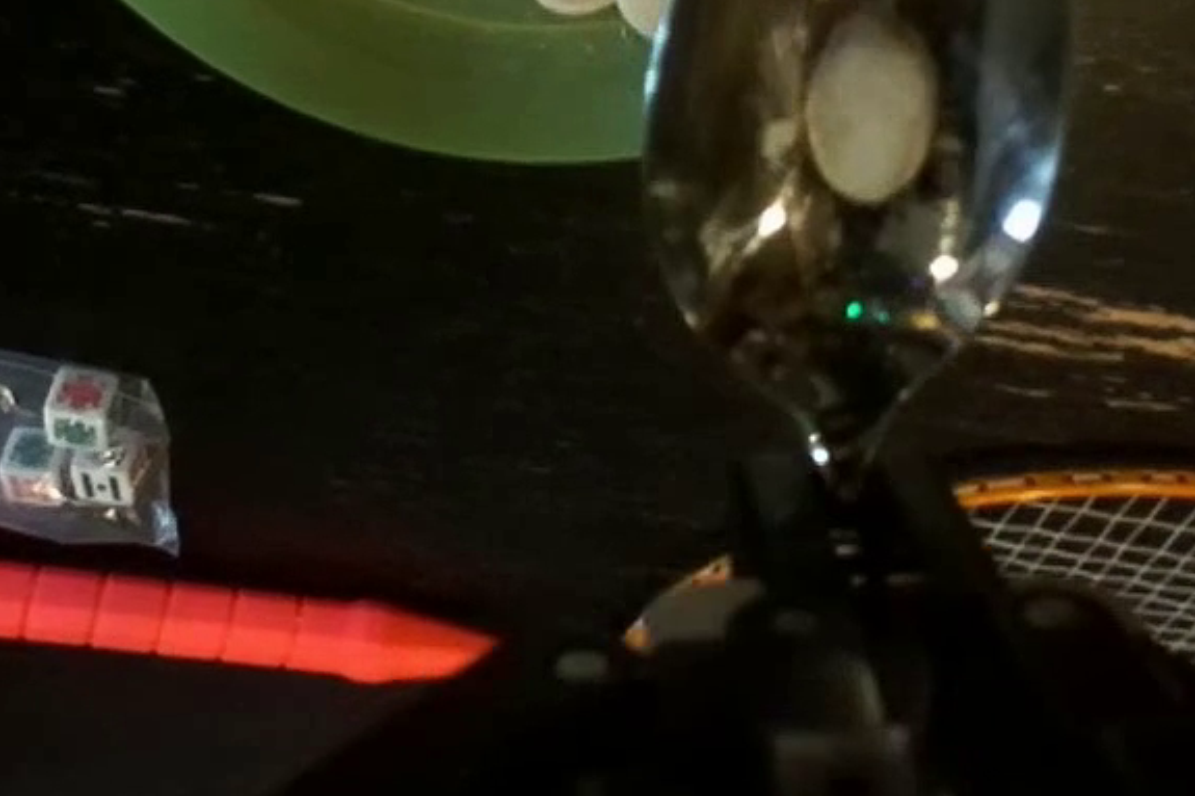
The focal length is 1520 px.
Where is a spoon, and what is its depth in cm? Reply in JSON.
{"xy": [861, 264], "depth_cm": 15.0}
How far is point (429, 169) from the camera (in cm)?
33.8
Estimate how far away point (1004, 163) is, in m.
0.148
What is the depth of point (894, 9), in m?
0.142
